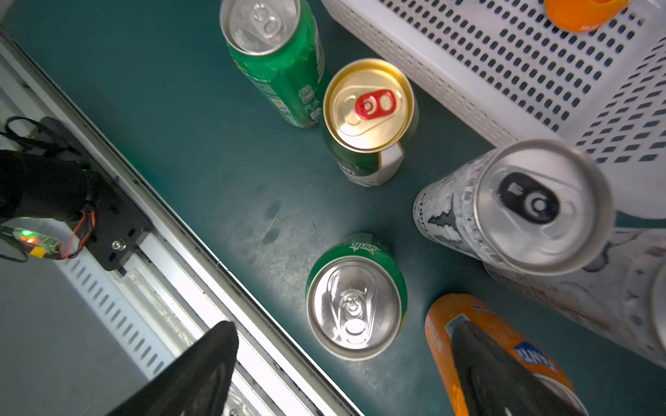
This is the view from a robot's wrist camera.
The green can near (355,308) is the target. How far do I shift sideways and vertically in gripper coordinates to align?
right: 0.3 inches, down: 0.8 inches
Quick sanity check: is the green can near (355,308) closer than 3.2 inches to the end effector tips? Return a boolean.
true
